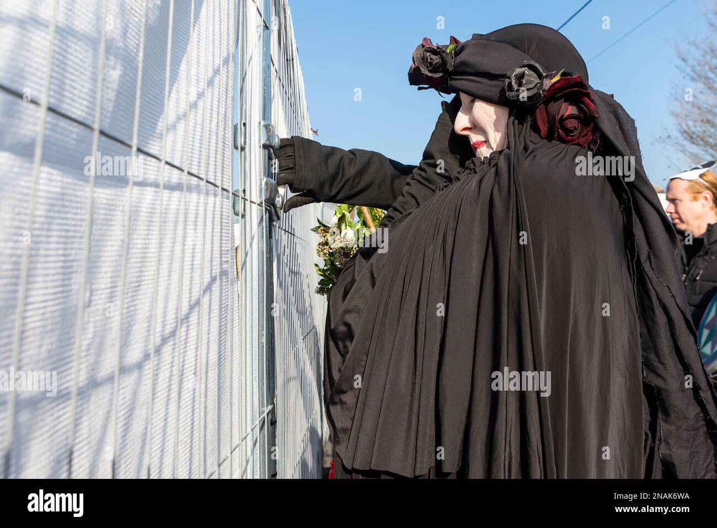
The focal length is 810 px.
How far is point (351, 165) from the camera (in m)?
1.56
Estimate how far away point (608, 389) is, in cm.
130.9
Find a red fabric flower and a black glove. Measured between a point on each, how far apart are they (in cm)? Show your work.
Red fabric flower: at (568, 112), depth: about 134.4 cm
Black glove: at (290, 175), depth: about 148.9 cm
Gap in the image plane: about 48.3 cm
Depth gap = 148.9 - 134.4 = 14.5 cm
Total distance = sqrt(gap in the image plane^2 + depth gap^2) = sqrt(48.3^2 + 14.5^2) = 50.4 cm
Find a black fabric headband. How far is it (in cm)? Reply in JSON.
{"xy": [497, 64], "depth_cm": 141.5}
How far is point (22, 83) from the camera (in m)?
0.81
